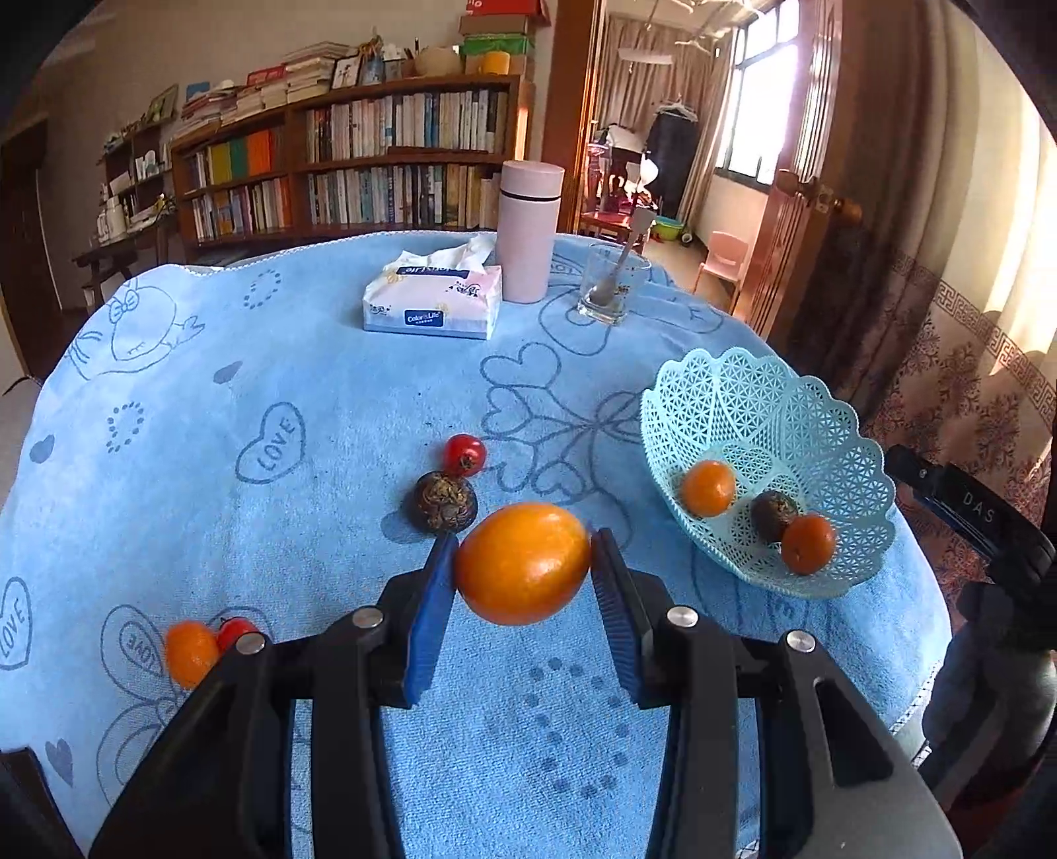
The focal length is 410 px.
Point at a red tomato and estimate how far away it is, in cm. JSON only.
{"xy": [464, 454], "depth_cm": 25.4}
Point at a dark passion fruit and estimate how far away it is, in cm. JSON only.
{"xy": [771, 514], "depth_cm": 23.4}
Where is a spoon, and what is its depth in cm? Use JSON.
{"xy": [612, 285], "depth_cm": 40.7}
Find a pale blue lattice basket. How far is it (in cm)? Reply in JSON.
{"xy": [826, 423], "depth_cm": 27.6}
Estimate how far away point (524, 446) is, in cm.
29.1
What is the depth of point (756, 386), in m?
0.31
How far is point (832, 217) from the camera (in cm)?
49.7
